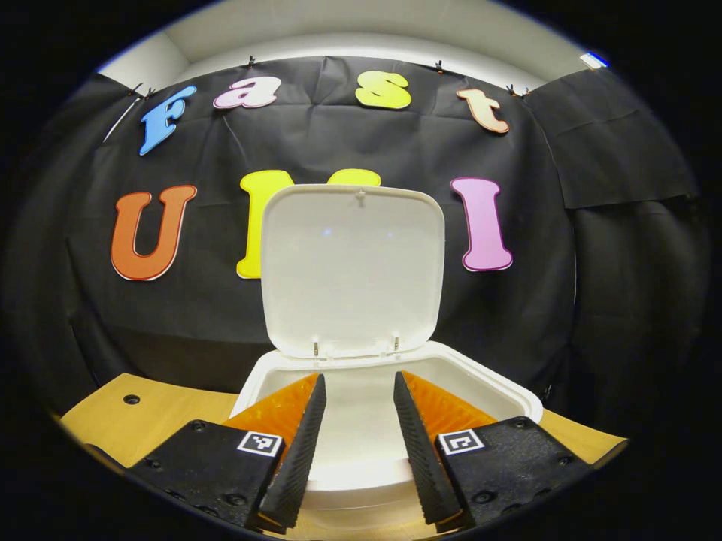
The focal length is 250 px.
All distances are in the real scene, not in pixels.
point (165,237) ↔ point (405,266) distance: 0.573 m
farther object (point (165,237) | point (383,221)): point (165,237)
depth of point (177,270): 0.448 m
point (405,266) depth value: 0.232 m
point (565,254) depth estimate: 0.554 m
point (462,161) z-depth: 0.634 m
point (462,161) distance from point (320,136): 0.433 m
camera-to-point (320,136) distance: 0.564 m
